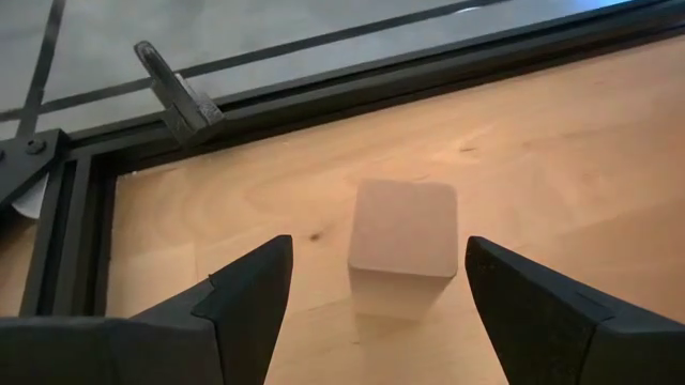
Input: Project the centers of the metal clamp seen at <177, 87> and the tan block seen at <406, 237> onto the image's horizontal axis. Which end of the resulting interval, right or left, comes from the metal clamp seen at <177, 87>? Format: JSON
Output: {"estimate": "left"}
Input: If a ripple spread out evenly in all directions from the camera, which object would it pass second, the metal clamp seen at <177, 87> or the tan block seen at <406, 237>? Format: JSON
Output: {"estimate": "the metal clamp"}
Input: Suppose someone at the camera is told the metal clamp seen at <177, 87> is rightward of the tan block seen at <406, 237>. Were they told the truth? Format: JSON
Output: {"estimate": "no"}
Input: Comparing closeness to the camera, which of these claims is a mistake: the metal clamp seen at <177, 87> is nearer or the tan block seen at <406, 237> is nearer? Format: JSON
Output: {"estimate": "the metal clamp is nearer"}
